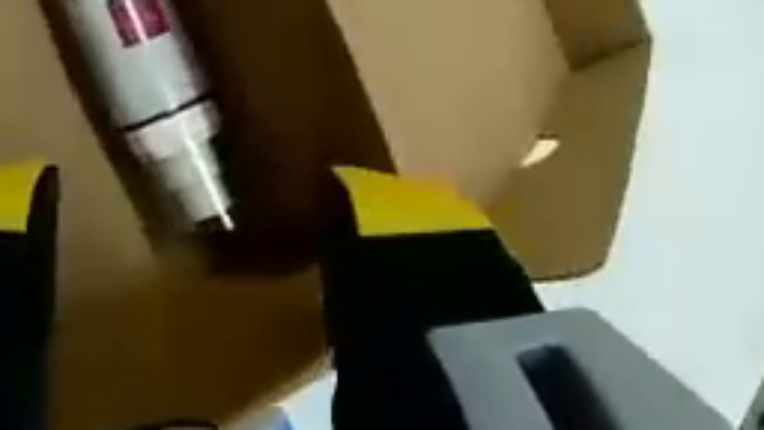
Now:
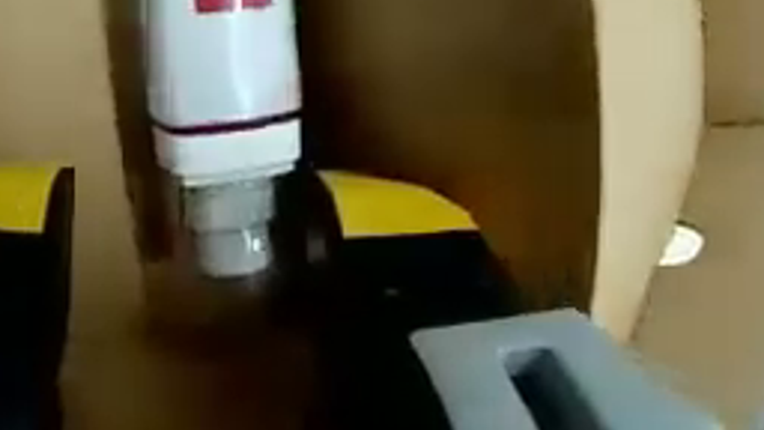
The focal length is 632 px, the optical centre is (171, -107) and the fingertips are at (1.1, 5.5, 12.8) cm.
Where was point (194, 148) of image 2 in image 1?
[150, 135]
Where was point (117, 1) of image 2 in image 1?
[69, 54]
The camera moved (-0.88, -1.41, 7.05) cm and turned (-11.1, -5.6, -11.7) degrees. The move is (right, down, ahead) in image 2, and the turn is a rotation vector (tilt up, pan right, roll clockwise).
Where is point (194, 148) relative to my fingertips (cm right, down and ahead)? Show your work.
Match in image 1: (150, 135)
Lens distortion: small
Corrected for the turn = (150, 135) rotated by (11.1, 5.6, 11.7) degrees = (177, 1)
Parallax in y = 1 − 148 = -147 px
Pixels from centre = 1 − (-107) = 108 px
Depth = (focal length × move down − pixels from centre × move ahead) ÷ parallax = (632 × (-1.41) − 108 × 7.05) ÷ (-147) = (-891.12 − 761.4) ÷ (-147) = -1652.52 ÷ (-147) = 11.2 cm
Right of the camera ≈ 0.4 cm
Down from the camera ≈ 4.8 cm
Offset = (right, down, depth) − fingertips = (0.4, 4.8, 11.2) − (1.1, 5.5, 12.8) = (-0.7, -0.7, -1.6) cm
Between the fingers? yes
